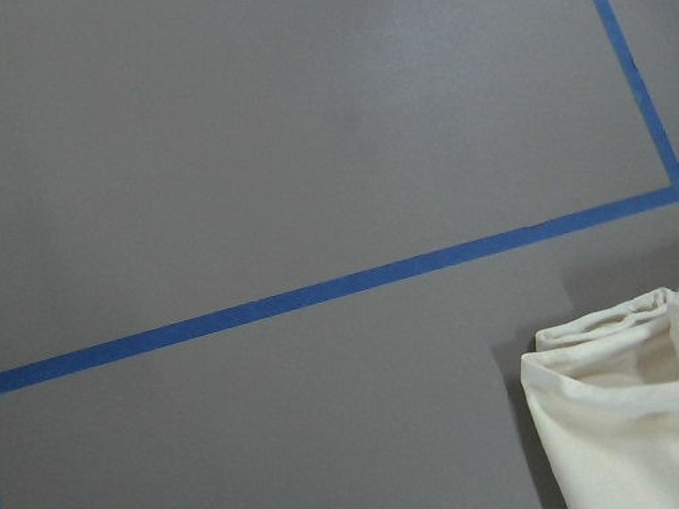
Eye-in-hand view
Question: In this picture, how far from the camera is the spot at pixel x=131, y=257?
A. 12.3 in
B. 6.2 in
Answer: A

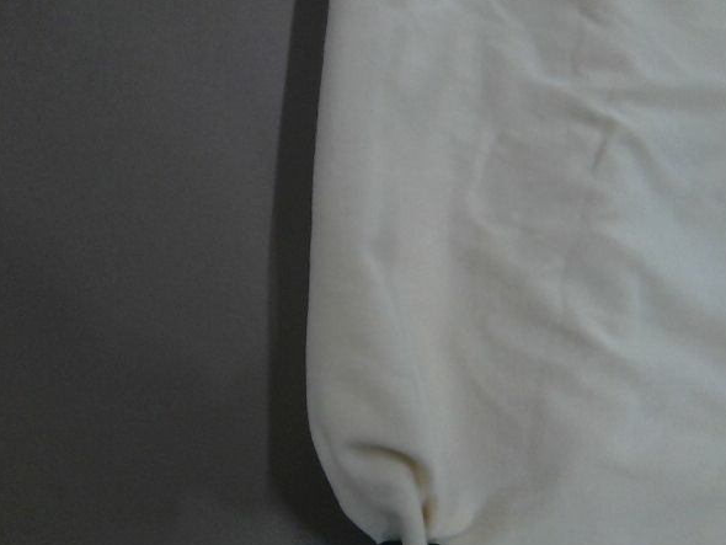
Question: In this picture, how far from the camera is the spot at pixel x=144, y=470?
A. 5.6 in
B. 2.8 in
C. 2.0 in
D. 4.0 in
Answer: A

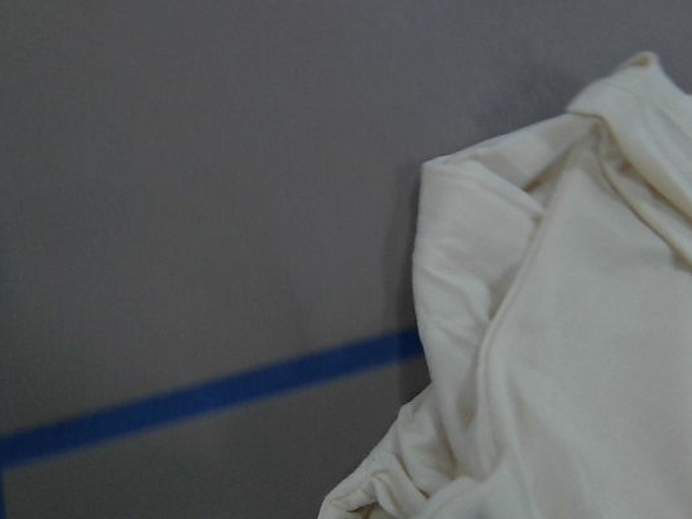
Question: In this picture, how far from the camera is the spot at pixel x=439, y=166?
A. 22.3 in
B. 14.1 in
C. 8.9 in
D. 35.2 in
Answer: C

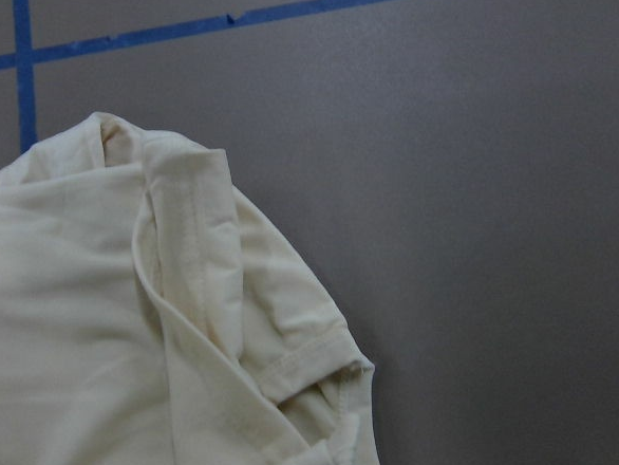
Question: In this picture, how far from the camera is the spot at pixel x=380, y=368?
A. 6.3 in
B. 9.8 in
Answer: B

